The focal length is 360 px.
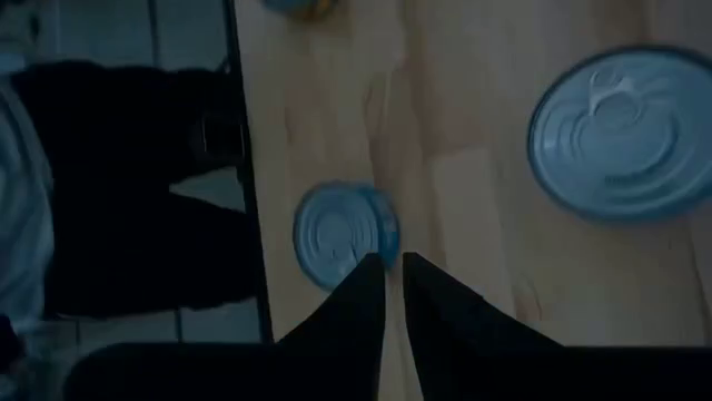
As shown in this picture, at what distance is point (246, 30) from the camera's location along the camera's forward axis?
390 millimetres

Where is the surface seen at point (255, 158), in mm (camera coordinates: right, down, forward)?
(-107, -47, 384)

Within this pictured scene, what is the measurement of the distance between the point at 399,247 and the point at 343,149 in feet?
0.32

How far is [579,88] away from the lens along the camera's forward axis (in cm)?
18.3

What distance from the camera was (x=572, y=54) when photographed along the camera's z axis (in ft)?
0.69

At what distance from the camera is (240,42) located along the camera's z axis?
39.7cm

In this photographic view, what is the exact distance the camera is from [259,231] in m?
0.38

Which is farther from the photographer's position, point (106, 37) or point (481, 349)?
point (106, 37)

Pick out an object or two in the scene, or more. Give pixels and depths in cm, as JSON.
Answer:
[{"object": "tin", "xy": [338, 232], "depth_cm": 27.6}]

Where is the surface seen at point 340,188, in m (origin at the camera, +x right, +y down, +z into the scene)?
(-0.011, -0.011, 0.276)

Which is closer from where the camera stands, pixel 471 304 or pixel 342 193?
pixel 471 304

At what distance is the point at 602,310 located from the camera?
0.673 feet

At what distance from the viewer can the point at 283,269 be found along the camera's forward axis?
36.2 cm

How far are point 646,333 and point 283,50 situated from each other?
1.176ft

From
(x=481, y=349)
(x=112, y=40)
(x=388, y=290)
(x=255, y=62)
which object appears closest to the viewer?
(x=481, y=349)

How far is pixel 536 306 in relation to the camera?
0.23 m

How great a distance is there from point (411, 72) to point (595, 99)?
5.21 inches

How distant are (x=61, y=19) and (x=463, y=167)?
11.742ft
